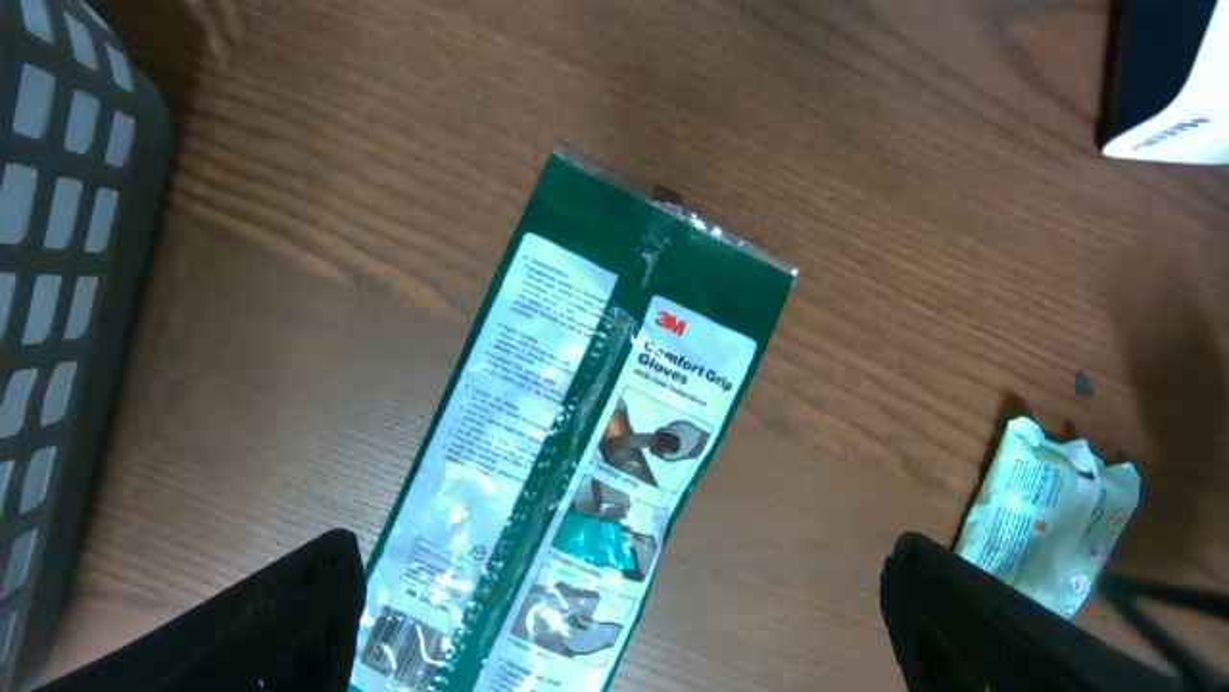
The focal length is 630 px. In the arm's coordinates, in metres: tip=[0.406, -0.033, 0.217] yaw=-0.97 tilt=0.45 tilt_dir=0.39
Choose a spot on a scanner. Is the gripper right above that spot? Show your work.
Scanner: pixel (1172, 97)
Spot straight below the gripper: (573, 407)
Gap right in the image ≈ 0.277 m
Gap up in the image ≈ 0.149 m
Image right, in the arm's axes = (cos(yaw), sin(yaw)) = (cos(-0.97), sin(-0.97)) = (0.565, -0.825)
Image up, in the arm's axes = (-sin(yaw), cos(yaw)) = (0.825, 0.565)
Move = gap right × image right + gap up × image up = 0.277 × (0.565, -0.825) + 0.149 × (0.825, 0.565) = (0.279, -0.144) m
Target = tip + move = (0.406, -0.033) + (0.279, -0.144) = (0.685, -0.177) m
Distance to move = √(0.279² + (-0.144)²) = 0.314 m
Lined up (within 0.02 m)? 0.314 ≥ 0.02, so no
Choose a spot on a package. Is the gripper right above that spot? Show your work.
Package: pixel (575, 479)
Spot straight below the gripper: (573, 407)
Gap right in the image ≈ 0.001 m
Gap up in the image ≈ -0.036 m
Image right, in the arm's axes = (cos(yaw), sin(yaw)) = (cos(-0.97), sin(-0.97)) = (0.565, -0.825)
Image up, in the arm's axes = (-sin(yaw), cos(yaw)) = (0.825, 0.565)
Move = gap right × image right + gap up × image up = 0.001 × (0.565, -0.825) + (-0.036) × (0.825, 0.565) = (-0.029, -0.021) m
Target = tip + move = (0.406, -0.033) + (-0.029, -0.021) = (0.377, -0.054) m
Distance to move = √((-0.029)² + (-0.021)²) = 0.036 m
Lined up (within 0.02 m)? 0.036 ≥ 0.02, so no
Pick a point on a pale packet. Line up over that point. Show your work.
Pale packet: pixel (1047, 510)
Spot straight below the gripper: (573, 407)
Gap right in the image ≈ 0.258 m
Gap up in the image ≈ -0.058 m
Image right, in the arm's axes = (cos(yaw), sin(yaw)) = (cos(-0.97), sin(-0.97)) = (0.565, -0.825)
Image up, in the arm's axes = (-sin(yaw), cos(yaw)) = (0.825, 0.565)
Move = gap right × image right + gap up × image up = 0.258 × (0.565, -0.825) + (-0.058) × (0.825, 0.565) = (0.098, -0.246) m
Target = tip + move = (0.406, -0.033) + (0.098, -0.246) = (0.504, -0.279) m
Distance to move = √(0.098² + (-0.246)²) = 0.265 m
Already lined up (within 0.02 m)? 0.265 ≥ 0.02, so no
